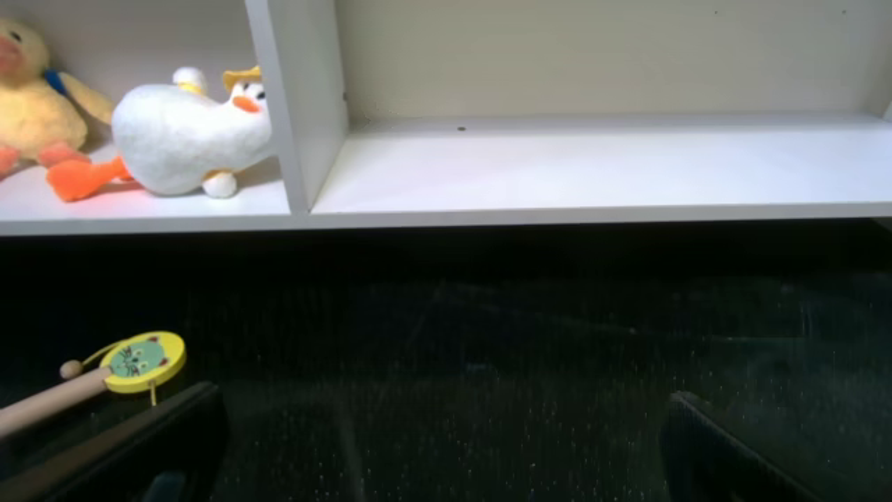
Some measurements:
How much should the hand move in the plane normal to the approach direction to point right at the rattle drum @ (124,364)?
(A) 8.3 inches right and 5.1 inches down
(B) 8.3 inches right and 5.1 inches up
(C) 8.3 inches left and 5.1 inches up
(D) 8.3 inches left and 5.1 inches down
(D)
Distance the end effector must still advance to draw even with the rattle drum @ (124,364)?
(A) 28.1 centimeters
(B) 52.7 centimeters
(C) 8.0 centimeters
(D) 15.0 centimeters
(D)
